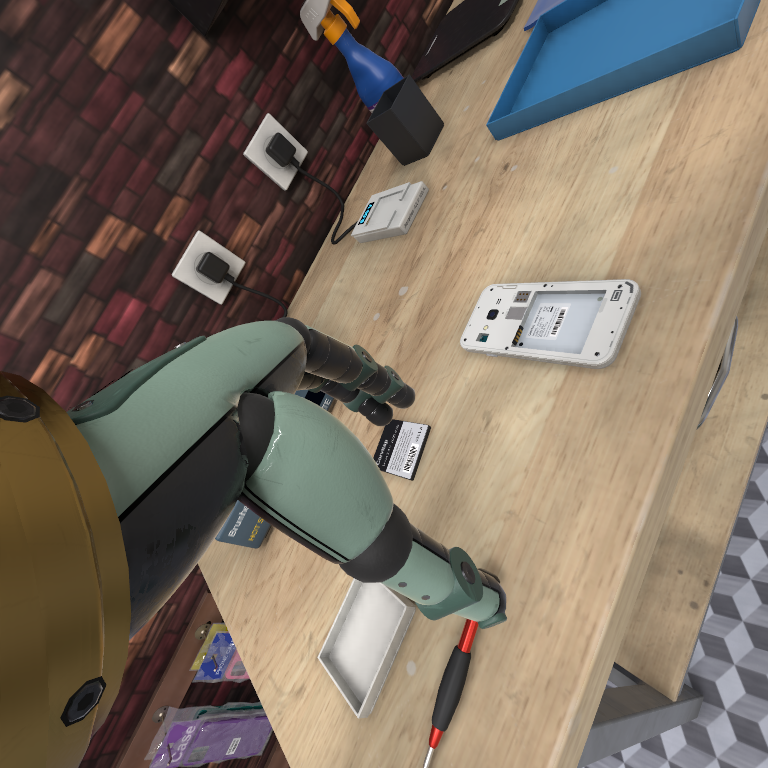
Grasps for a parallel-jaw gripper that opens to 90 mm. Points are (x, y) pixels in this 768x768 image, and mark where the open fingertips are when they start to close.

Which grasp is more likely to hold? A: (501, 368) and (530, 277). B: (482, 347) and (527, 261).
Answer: A

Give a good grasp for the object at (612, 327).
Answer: [[518, 371], [559, 275]]

